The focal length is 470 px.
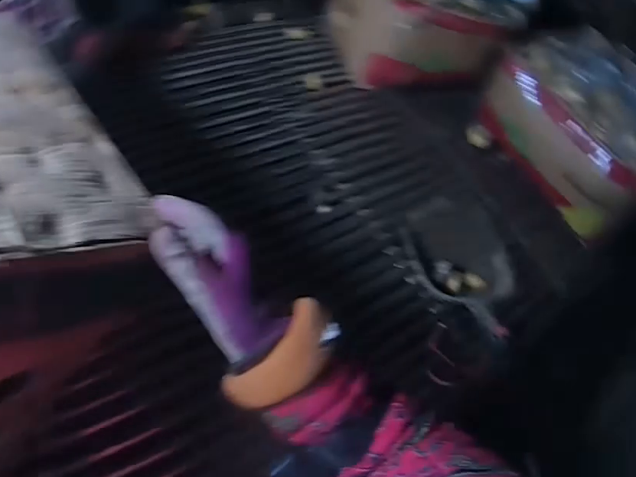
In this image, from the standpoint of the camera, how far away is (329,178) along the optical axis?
2.861 ft

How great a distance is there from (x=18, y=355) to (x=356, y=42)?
903 millimetres

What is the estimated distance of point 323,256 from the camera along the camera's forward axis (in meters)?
0.760

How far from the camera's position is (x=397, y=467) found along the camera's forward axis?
319mm

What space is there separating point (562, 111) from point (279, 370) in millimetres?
821

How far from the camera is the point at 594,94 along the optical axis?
82.2 cm

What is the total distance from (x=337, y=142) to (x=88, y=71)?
53.5cm

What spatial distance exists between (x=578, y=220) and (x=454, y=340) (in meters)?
0.479

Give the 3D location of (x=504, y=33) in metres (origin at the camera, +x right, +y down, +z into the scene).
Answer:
(0.408, -0.422, 0.880)

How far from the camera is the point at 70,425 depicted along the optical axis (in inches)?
19.29

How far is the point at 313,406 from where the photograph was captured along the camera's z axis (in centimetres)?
34.4

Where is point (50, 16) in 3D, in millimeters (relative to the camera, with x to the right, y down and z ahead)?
(-512, -433, 735)

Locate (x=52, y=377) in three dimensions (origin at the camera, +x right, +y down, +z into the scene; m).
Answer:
(-0.210, 0.117, 0.325)

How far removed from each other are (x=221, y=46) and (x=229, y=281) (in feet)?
2.653

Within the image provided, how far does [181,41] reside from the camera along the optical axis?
3.113ft

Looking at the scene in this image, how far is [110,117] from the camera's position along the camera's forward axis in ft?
2.712

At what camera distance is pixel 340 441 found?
362 mm
